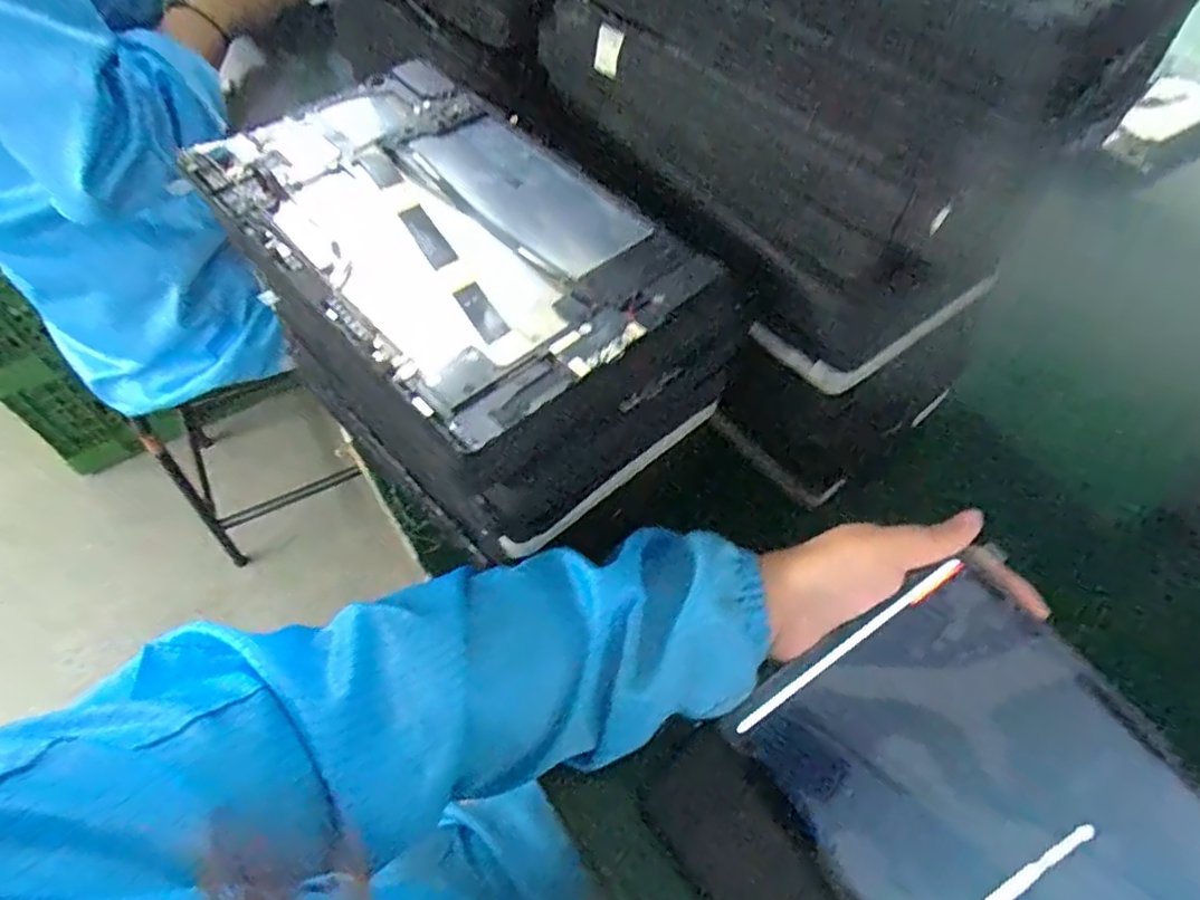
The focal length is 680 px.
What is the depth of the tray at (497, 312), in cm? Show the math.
Edges: (326, 97), (632, 480)
Physical size ≈ 26.0 cm
Size in the image = √((632 − 326)² + (480 − 97)²) = 490 px
Depth = focal length × physical size ÷ size in the image = 680 × 26.0 ÷ 490 = 36.1 cm
